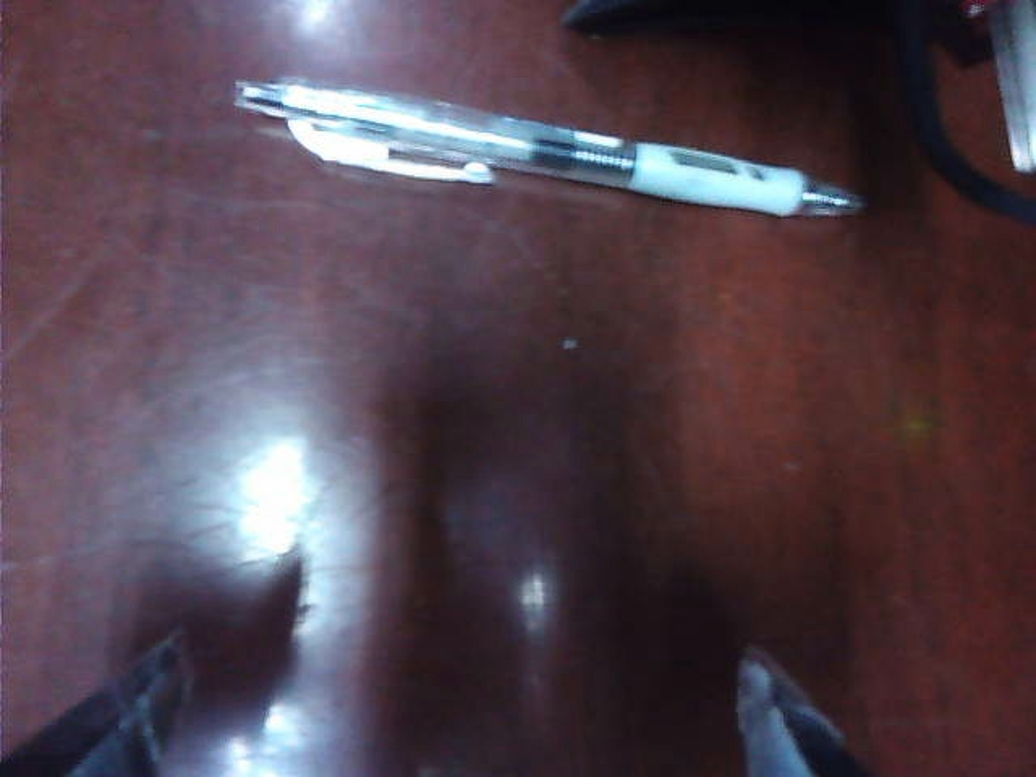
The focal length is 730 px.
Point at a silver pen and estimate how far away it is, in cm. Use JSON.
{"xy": [386, 133], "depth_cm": 16.2}
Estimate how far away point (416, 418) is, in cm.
16.2
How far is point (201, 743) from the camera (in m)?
0.150
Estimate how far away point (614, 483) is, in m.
0.168
